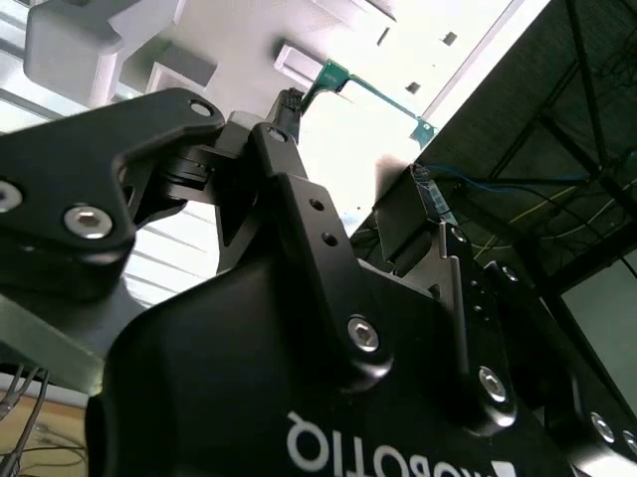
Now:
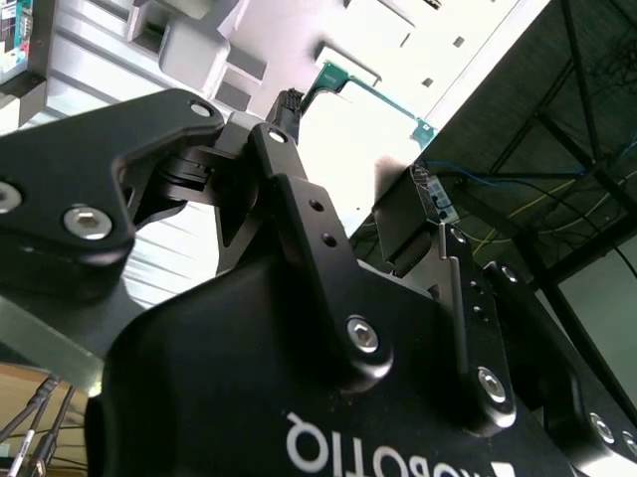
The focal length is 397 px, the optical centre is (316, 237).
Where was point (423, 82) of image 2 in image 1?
[407, 88]
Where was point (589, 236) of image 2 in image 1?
[592, 242]
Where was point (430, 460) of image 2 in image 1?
on the gripper
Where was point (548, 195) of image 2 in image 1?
[549, 201]
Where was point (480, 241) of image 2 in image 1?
[480, 248]
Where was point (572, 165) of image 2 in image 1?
[576, 170]
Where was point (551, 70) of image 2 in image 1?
[555, 70]
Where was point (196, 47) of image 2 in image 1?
[70, 45]
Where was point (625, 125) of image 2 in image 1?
[632, 128]
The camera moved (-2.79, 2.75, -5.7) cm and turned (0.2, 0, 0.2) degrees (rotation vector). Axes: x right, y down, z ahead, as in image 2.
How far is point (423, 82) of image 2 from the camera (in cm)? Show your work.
In image 1: (407, 88)
Lens distortion: small
Corrected for the turn = (407, 88) rotated by (-0.2, 0, -0.2) degrees = (406, 89)
Shift in x = 406 - 423 = -17 px
Pixels from centre = 406 - 316 = 90 px
Depth = (focal length × move right - pixels from centre × move ahead) / shift = (397 × (-2.79) - 90 × (-5.7)) / (-17) = (-1107.63 - (-513)) / (-17) = -594.63 / (-17) = 35.0 cm
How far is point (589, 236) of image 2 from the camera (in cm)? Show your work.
In image 1: (592, 242)
Lens distortion: small
Corrected for the turn = (592, 242) rotated by (-0.2, 0, -0.2) degrees = (592, 242)
Shift in y = 242 - 236 = 6 px, too small to triangulate
Depth ≈ 155.9 cm
